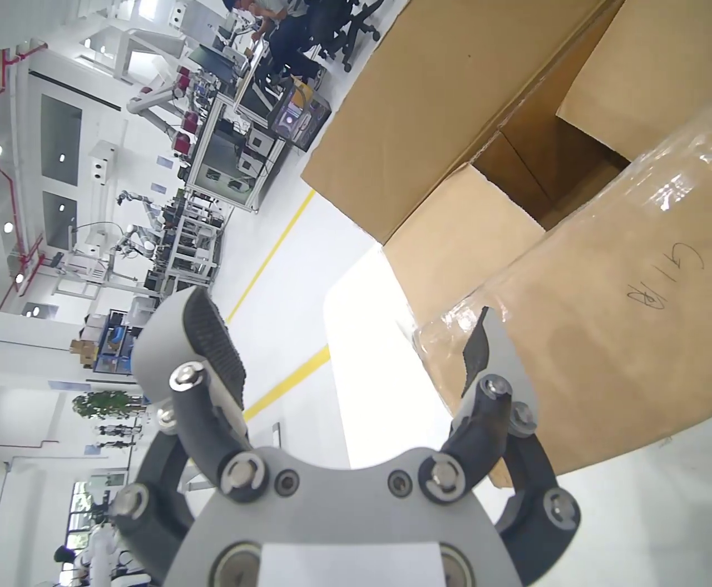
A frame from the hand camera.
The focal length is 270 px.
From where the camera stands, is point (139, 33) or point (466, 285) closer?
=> The closer one is point (466, 285).
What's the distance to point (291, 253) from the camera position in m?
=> 2.36 meters from the camera.
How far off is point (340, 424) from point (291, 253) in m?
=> About 1.50 meters.
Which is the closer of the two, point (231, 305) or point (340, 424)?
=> Should be point (340, 424).
